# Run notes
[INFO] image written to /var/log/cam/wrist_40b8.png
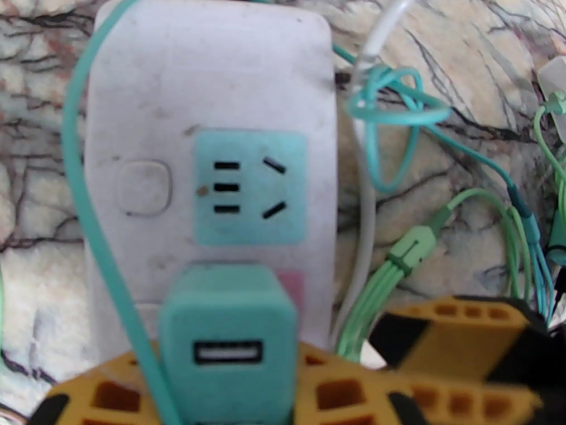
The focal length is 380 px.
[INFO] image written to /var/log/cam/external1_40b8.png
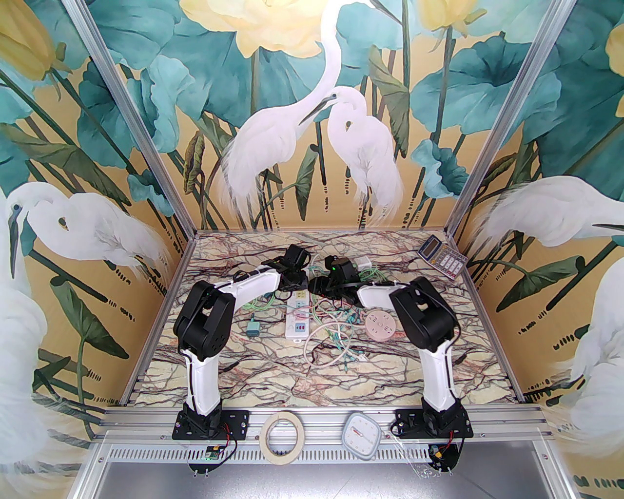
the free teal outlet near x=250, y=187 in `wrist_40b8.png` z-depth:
11 centimetres
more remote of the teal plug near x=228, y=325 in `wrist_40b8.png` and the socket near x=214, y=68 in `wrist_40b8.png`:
The socket
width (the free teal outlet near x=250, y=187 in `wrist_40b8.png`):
3 centimetres
